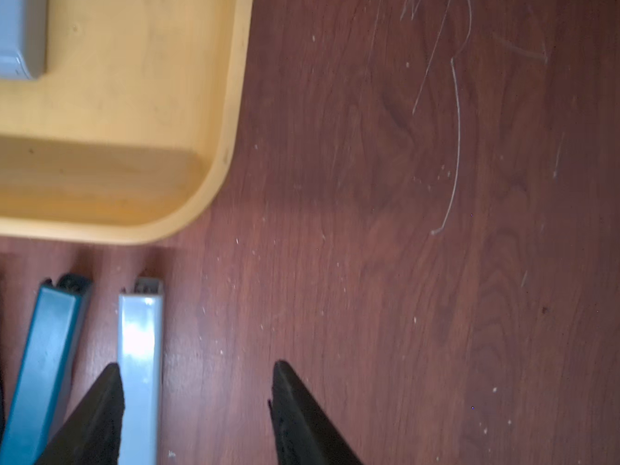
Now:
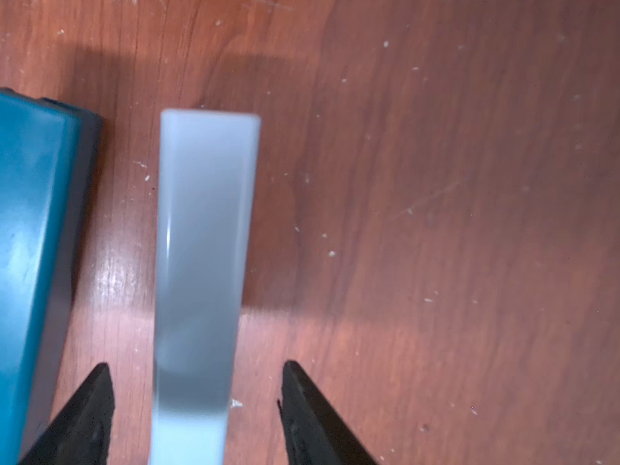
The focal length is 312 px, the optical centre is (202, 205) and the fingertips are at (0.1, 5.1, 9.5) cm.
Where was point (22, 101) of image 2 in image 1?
[56, 291]
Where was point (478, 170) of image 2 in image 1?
[294, 303]
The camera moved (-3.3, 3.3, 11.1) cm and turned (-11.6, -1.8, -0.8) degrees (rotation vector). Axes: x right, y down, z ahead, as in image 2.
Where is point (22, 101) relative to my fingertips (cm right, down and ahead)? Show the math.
Match in image 1: (56, 291)
Lens distortion: small, but non-square pixels can throw off triangulation
Depth by eye: about 8.3 cm
Right of the camera: about -4.8 cm
Down from the camera: about -2.6 cm
Offset = (right, down, depth) - fingertips = (-4.8, -2.6, 8.3) - (0.1, 5.1, 9.5) = (-4.9, -7.7, -1.2) cm
Would the fingertips close on that exact spot? no
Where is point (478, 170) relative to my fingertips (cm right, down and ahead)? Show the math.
Match in image 1: (294, 303)
Lens distortion: small
Corrected for the turn = (294, 303) rotated by (11.6, 1.8, 0.8) degrees = (300, 239)
Shift in x = 300 - 478 = -178 px
Pixels from centre = 300 - 202 = 98 px
Depth = (focal length * move right - pixels from centre * move ahead) / shift = (312 * (-3.3) - 98 * 11.1) / (-178) = (-1029.6 - 1087.8) / (-178) = -2117.4 / (-178) = 11.9 cm
Right of the camera: about 10.6 cm
Down from the camera: about -1.2 cm
Offset = (right, down, depth) - fingertips = (10.6, -1.2, 11.9) - (0.1, 5.1, 9.5) = (10.5, -6.3, 2.4) cm
Would the fingertips close on that exact spot? no
